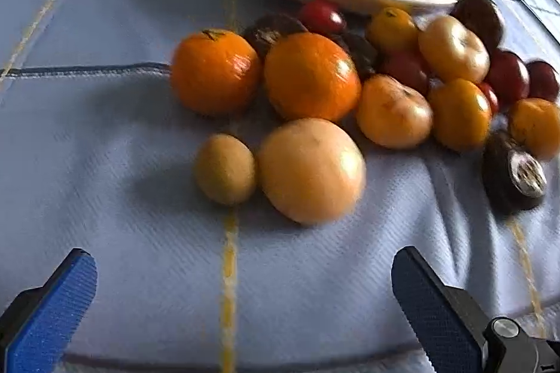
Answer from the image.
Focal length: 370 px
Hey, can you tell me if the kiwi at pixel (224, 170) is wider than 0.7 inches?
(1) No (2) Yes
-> 2
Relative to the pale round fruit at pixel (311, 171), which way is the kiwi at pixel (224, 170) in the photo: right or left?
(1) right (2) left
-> 2
